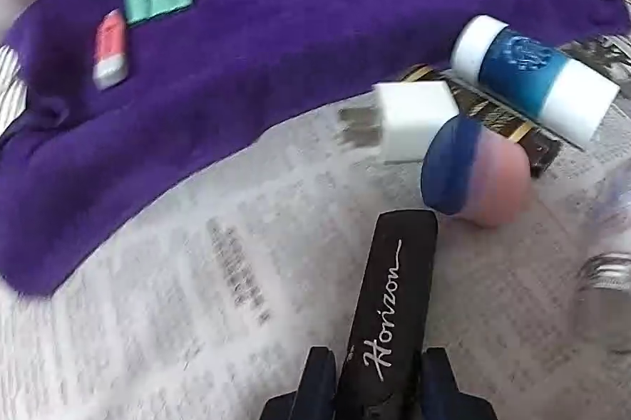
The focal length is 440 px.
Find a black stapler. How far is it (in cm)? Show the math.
Position in the image: (389, 318)
Endpoints: (352, 324), (424, 337)
Size in the image = √((424 − 352)² + (337 − 324)²) = 73 px
Real size ≈ 2.1 cm
Distance from the camera = focal length × real size / size in the image = 440 × 2.1 / 73 = 12.7 cm
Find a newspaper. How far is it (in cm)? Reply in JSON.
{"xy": [98, 325], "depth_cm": 13.1}
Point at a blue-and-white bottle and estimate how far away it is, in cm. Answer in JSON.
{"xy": [532, 80], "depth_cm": 17.3}
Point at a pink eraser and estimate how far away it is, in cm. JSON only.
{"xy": [112, 49], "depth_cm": 19.2}
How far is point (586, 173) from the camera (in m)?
0.183
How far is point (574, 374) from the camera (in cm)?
12.9
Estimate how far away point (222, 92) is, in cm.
15.3
